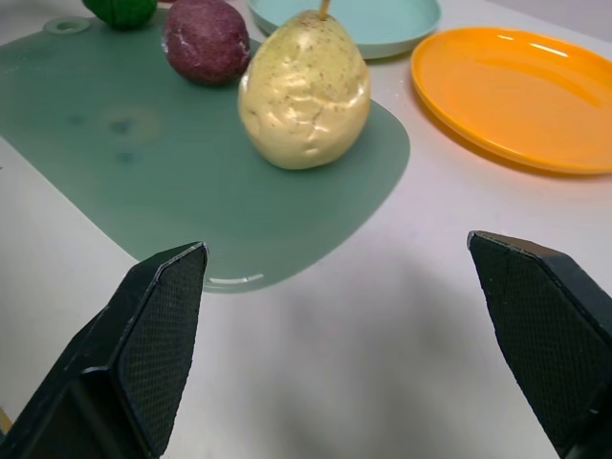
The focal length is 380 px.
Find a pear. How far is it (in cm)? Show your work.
Position in the image: (304, 94)
Opposite edges: (269, 37), (341, 155)
Apparent size = √((341 − 269)² + (155 − 37)²) = 138 px
Actual size ≈ 7.1 cm
Depth = focal length × actual size ÷ apparent size = 380 × 7.1 ÷ 138 = 19.6 cm
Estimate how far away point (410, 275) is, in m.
0.196
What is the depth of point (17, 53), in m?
0.297
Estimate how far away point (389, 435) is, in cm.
14.6
